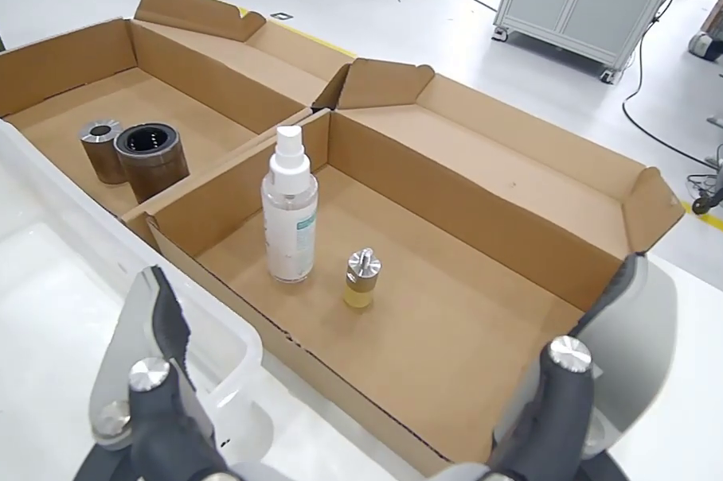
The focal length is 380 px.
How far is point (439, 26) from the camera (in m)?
2.47
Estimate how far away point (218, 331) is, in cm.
20.3
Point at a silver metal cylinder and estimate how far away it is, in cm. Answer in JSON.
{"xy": [97, 136], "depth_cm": 34.2}
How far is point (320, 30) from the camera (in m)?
2.16
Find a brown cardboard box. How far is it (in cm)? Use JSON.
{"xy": [497, 221], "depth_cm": 34.9}
